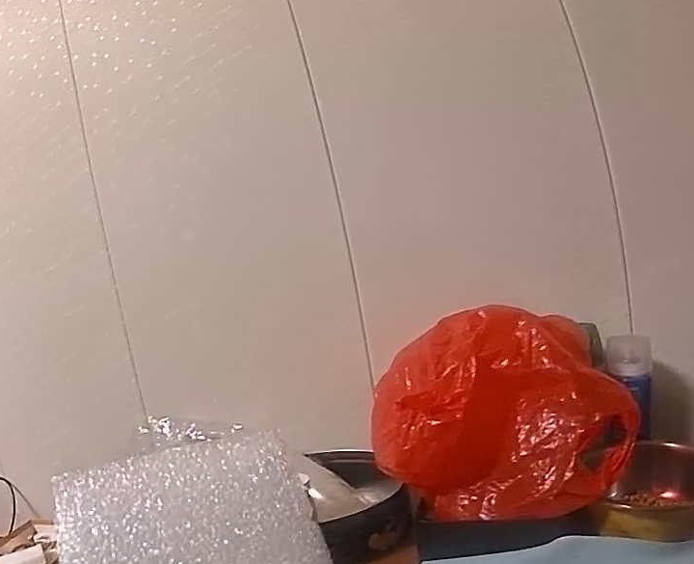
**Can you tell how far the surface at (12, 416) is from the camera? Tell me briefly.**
The depth of the surface at (12, 416) is 100.9 centimeters.

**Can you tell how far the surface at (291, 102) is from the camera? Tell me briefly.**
The depth of the surface at (291, 102) is 86.0 centimeters.

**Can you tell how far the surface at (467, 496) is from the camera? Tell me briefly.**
The depth of the surface at (467, 496) is 61.6 centimeters.

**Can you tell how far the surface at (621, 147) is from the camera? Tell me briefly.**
The depth of the surface at (621, 147) is 77.2 centimeters.

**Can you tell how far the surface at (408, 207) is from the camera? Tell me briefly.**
The depth of the surface at (408, 207) is 83.9 centimeters.

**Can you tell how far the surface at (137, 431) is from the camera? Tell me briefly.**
The depth of the surface at (137, 431) is 95.3 centimeters.

